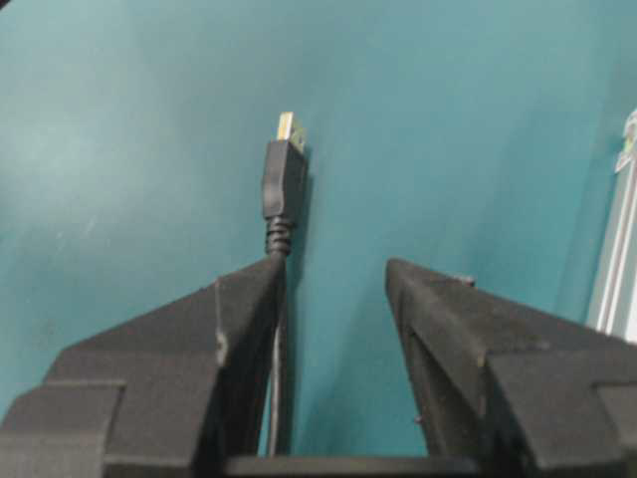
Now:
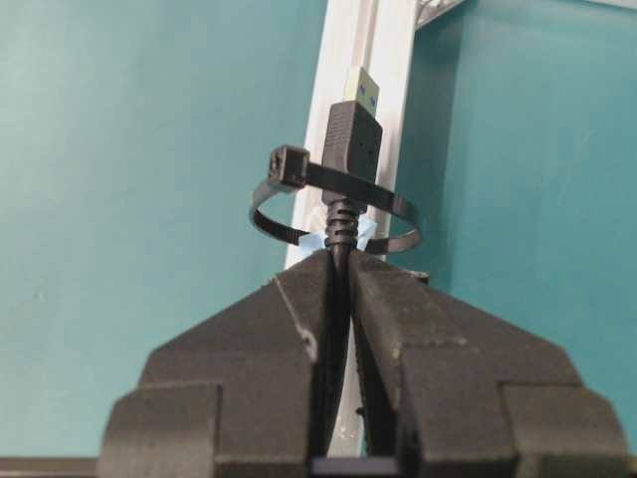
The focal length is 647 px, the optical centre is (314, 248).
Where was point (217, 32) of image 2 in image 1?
[509, 222]
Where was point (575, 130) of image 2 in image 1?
out of view
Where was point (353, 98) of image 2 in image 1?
moved
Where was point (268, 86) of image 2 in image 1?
[555, 288]
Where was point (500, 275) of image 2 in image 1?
out of view
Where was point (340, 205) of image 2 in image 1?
moved
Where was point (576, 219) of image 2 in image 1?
out of view
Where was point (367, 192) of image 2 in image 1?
moved
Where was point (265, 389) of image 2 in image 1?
on the gripper
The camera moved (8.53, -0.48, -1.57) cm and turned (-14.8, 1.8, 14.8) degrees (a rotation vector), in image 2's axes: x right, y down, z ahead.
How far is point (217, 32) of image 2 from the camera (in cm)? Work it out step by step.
Same point in image 1: (509, 222)
Lens distortion: small
Without the rotation = (509, 222) rotated by (14.8, -1.8, -14.8) degrees = (461, 2)
Disparity in x = 461 - 217 = 244 px
Pixels from centre = 461 - 314 = 147 px
Depth = (focal length · move right - pixels from centre · move ahead) / disparity = (647 · 8.53 - 147 · (-1.57)) / 244 = (5518.91 - (-230.79)) / 244 = 5749.7 / 244 = 23.6 cm
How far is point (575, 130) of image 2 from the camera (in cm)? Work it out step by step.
Same point in image 1: out of view, so can't triangulate
Depth by eye ≈ 23.7 cm
